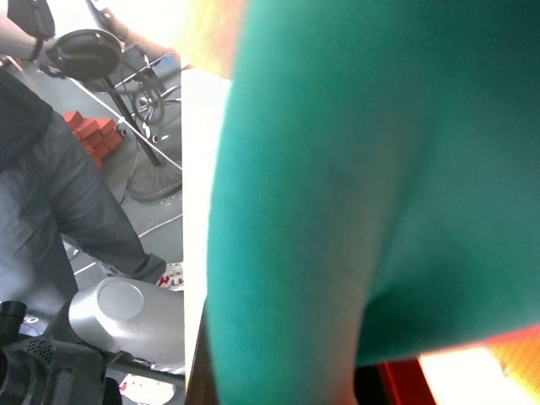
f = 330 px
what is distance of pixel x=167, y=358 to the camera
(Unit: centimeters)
42.1 cm
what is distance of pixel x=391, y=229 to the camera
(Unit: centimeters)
5.9 cm
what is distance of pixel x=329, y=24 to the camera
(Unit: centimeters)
4.9 cm
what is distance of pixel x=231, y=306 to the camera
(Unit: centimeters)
5.4 cm
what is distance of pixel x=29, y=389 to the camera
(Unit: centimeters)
26.5 cm
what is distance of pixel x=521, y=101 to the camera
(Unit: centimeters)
5.3 cm
